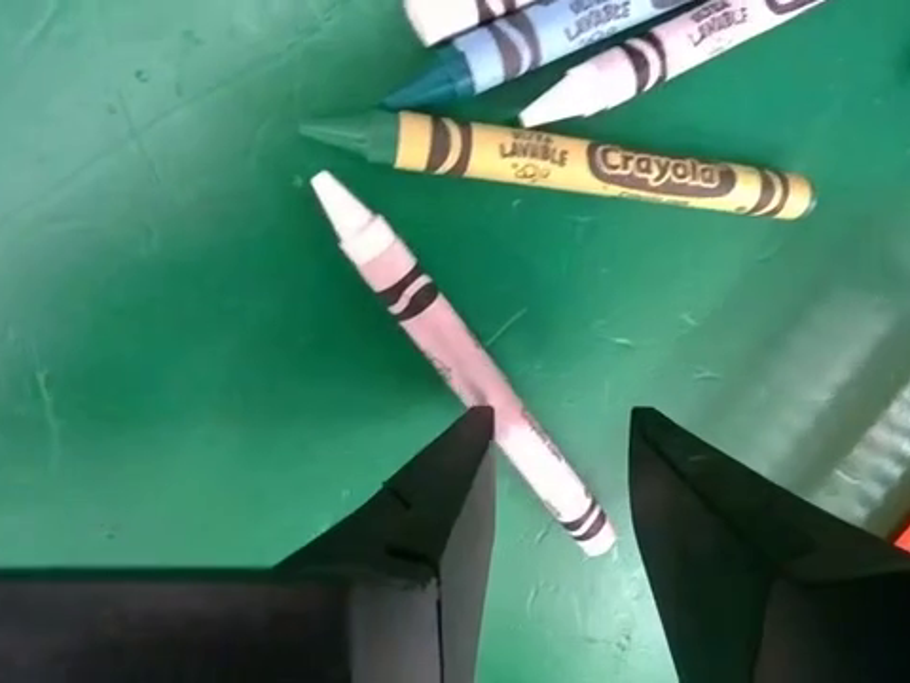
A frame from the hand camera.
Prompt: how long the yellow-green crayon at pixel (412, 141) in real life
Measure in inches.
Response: ~3.7 inches

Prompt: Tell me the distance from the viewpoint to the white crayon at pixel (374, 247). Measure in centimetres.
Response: ~10.0 centimetres

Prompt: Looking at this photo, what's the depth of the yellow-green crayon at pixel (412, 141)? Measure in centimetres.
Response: ~9.4 centimetres

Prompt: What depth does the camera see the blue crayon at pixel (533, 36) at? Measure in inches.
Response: ~3.7 inches

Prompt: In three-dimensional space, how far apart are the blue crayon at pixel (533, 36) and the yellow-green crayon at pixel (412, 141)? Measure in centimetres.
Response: ~2.4 centimetres

